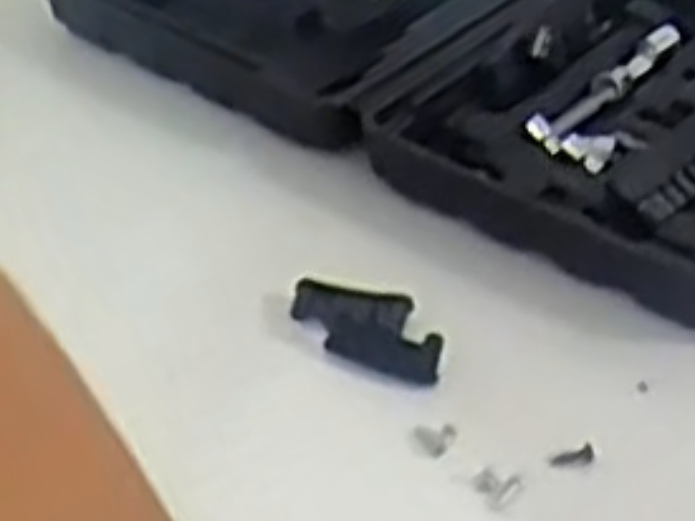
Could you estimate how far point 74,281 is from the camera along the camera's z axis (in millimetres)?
522

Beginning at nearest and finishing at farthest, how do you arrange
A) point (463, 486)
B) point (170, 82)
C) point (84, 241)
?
point (463, 486) → point (84, 241) → point (170, 82)

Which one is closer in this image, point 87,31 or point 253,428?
point 253,428

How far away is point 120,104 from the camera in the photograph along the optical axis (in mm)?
605

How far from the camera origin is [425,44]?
2.031ft

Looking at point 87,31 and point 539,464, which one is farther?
point 87,31

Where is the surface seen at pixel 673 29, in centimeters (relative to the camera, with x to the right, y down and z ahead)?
(13.7, -9.7, 63.6)

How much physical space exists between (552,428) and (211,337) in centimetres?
11.7

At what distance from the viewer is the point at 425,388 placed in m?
0.49

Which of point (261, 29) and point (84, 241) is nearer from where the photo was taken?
point (84, 241)

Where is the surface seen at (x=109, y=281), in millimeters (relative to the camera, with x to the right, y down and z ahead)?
(-80, 7, 524)

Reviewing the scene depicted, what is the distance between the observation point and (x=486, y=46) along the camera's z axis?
608 mm

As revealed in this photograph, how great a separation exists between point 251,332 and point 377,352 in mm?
44

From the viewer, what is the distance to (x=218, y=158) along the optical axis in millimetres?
577

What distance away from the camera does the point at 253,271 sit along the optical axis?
533 millimetres

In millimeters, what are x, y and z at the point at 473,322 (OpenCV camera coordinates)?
(42, 21, 512)

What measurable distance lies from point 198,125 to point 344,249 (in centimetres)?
9.2

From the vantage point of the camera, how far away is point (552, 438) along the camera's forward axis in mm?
476

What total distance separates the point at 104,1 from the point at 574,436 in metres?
0.28

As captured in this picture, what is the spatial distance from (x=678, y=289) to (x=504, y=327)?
0.06m

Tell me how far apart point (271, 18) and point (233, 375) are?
8.34 inches

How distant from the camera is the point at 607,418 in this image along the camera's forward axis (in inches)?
19.00

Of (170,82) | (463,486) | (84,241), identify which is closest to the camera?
(463,486)
